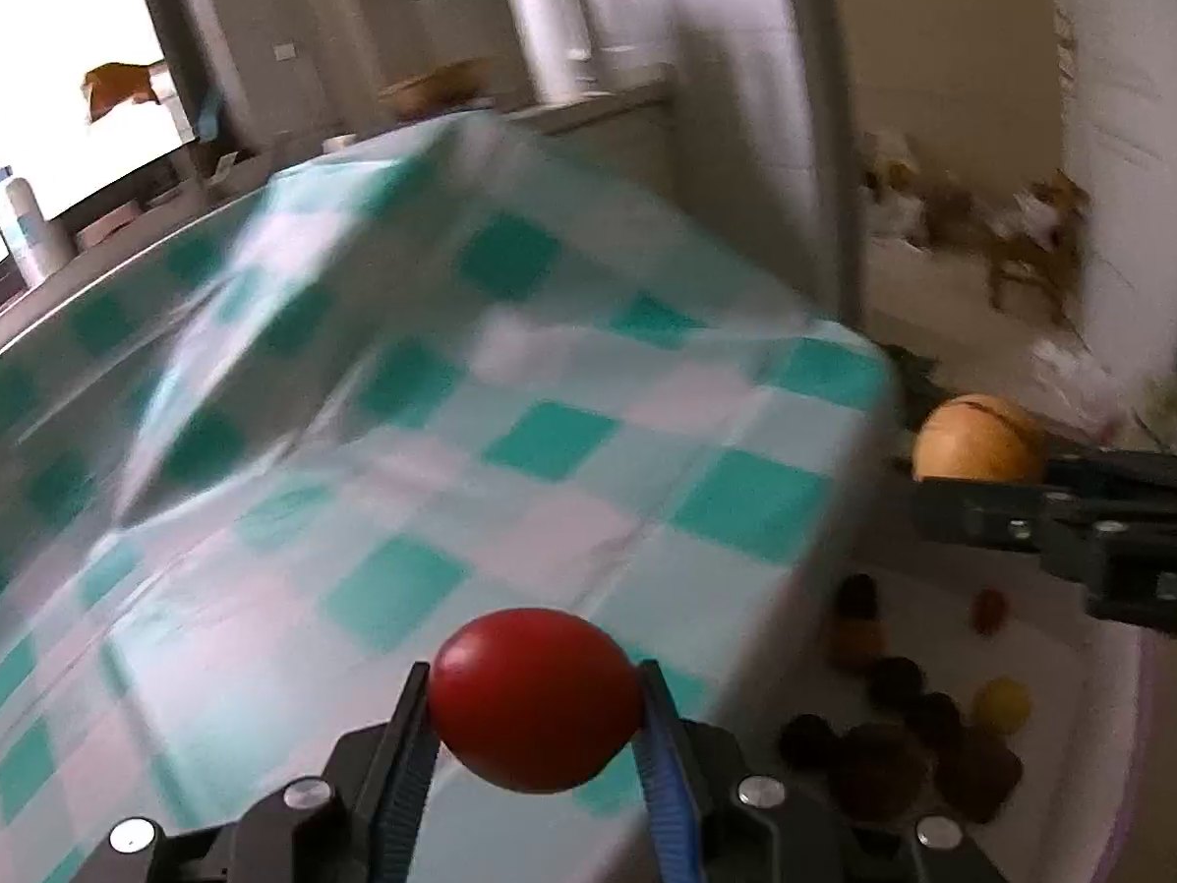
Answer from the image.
how wide would u say the large dark red fruit near [532, 698] is Roughly 3.6 centimeters
Looking at this photo, what's the depth of the large dark red fruit near [532, 698]? Roughly 10.0 centimeters
